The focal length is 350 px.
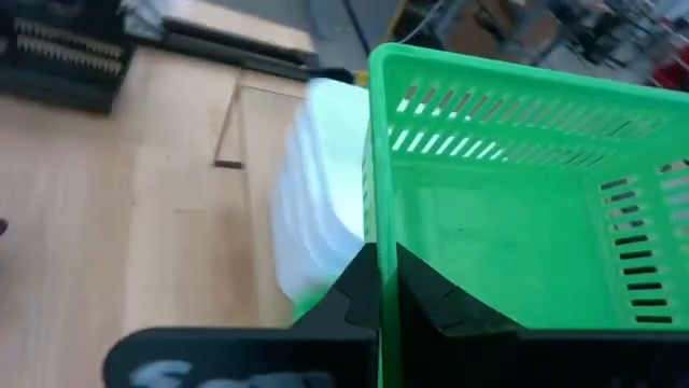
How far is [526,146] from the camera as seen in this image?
7.56 inches

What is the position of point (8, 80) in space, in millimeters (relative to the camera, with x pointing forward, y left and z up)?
(402, 396, 136)

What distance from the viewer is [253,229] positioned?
0.479 meters

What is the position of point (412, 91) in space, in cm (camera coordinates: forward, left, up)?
(15.1, -2.9, 4.6)

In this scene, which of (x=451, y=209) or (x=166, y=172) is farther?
(x=166, y=172)

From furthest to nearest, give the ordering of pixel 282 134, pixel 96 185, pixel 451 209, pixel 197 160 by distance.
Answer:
pixel 282 134 → pixel 197 160 → pixel 96 185 → pixel 451 209

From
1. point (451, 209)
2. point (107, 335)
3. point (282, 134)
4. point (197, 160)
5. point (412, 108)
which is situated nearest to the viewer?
point (412, 108)

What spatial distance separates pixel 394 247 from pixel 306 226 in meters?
0.159

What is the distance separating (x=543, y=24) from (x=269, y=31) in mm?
3542

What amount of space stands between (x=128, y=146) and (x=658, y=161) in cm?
54.1

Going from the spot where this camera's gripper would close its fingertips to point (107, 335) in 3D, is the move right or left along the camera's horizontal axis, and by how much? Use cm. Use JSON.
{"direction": "left", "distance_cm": 24.8}

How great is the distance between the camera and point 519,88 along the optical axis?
15.6 centimetres

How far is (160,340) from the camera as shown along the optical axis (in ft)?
0.113

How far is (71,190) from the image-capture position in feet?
1.306

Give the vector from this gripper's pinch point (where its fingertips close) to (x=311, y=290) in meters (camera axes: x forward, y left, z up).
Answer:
(0.141, 0.036, -0.049)

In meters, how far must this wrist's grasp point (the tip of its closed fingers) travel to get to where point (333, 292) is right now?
0.040

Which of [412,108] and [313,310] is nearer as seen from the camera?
[313,310]

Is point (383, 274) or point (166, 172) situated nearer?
point (383, 274)

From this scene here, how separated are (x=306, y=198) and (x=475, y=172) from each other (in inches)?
4.45

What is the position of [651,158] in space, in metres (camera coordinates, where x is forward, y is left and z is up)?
(0.196, -0.174, 0.022)

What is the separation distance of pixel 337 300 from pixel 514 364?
0.037 metres

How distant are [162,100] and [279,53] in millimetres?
270

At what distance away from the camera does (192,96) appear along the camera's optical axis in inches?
22.09

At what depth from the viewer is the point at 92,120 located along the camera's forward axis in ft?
1.501

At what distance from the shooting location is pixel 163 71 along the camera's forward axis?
56.1 centimetres

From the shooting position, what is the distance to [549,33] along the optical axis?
3.434 m

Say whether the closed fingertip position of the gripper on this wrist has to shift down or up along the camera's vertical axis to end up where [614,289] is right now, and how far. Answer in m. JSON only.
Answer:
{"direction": "down", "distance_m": 0.036}
